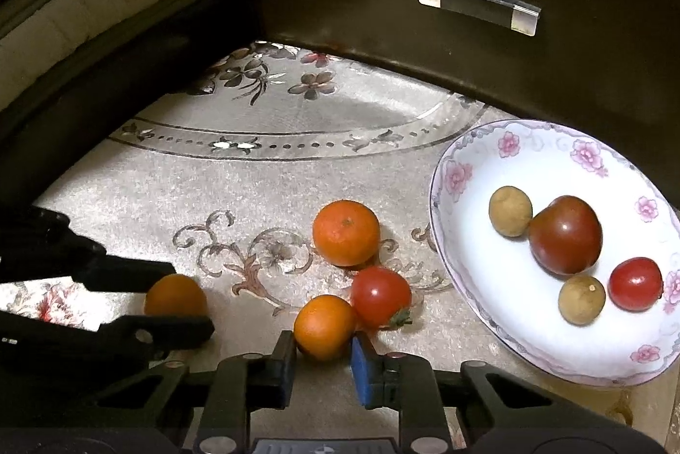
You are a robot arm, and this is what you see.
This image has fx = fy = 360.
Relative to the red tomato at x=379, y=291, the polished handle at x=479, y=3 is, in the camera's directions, 81 millimetres right, 189 millimetres up and 26 millimetres forward.
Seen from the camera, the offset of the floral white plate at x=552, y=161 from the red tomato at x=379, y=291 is 134 millimetres right, 82 millimetres up and 49 millimetres forward.
